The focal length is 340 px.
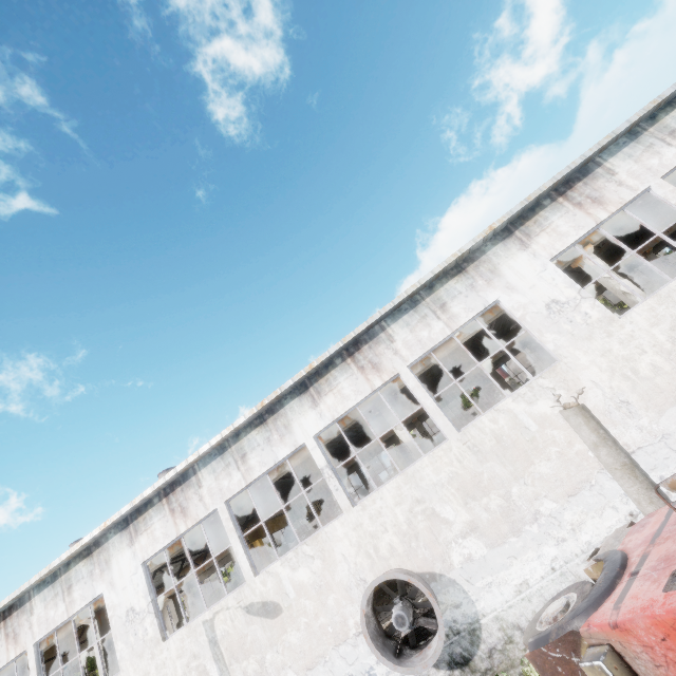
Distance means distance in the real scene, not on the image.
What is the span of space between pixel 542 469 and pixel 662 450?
2877 millimetres

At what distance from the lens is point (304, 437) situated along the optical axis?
11945 millimetres

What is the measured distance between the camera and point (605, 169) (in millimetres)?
11180

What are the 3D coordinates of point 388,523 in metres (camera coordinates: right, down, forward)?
(1.53, 5.66, 10.32)

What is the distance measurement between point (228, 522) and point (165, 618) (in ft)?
95.0

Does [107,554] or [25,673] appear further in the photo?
[25,673]

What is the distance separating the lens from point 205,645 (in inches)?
435

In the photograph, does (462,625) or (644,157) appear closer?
(462,625)

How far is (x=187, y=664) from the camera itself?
11.1 meters

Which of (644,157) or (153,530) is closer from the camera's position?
(644,157)

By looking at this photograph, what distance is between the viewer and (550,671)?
154 inches

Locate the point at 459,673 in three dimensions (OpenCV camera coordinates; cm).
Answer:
(318, 873, 880)

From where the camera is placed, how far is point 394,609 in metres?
9.26

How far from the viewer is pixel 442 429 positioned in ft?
34.7

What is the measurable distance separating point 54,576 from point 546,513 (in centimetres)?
1843

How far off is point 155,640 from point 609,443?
15.1 meters

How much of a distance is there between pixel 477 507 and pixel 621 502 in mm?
3496

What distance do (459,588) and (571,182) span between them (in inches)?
518

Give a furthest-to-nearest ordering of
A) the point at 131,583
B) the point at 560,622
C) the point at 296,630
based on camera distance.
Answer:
the point at 131,583 > the point at 296,630 > the point at 560,622

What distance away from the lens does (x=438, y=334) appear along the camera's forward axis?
11438mm

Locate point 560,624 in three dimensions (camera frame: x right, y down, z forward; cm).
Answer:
(257, 331, 391)

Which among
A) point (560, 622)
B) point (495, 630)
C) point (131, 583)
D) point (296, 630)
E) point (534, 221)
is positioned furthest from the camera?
point (131, 583)

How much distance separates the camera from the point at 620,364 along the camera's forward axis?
9539mm
